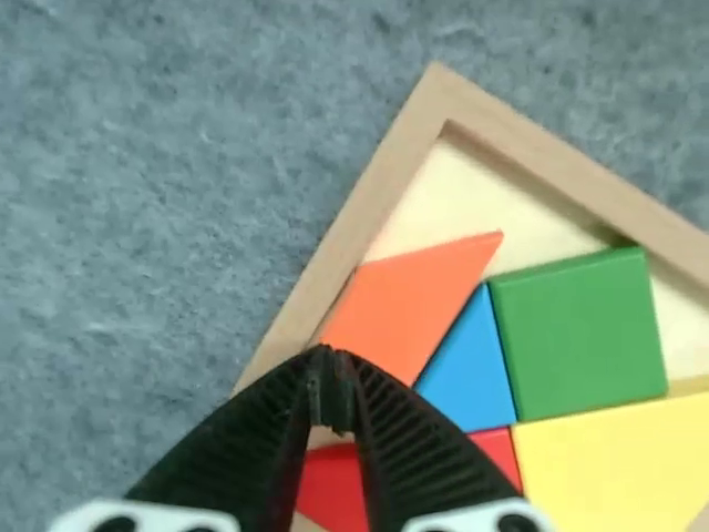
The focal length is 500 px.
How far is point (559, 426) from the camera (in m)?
0.120
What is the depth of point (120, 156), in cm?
12.8
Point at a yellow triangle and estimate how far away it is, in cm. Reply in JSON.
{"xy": [609, 467], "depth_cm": 12.1}
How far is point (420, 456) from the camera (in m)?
0.090
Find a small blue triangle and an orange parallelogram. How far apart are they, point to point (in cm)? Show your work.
Small blue triangle: at (471, 367), depth ≈ 11.9 cm
Orange parallelogram: at (404, 300), depth ≈ 11.9 cm
Offset across the image ≈ 2.2 cm
Depth offset = 11.9 − 11.9 = 0.0 cm
Distance = √(offset across the image² + depth offset²) = √(2.2² + 0.0²) = 2.2 cm
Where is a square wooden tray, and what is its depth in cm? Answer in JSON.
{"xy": [366, 212], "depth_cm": 11.8}
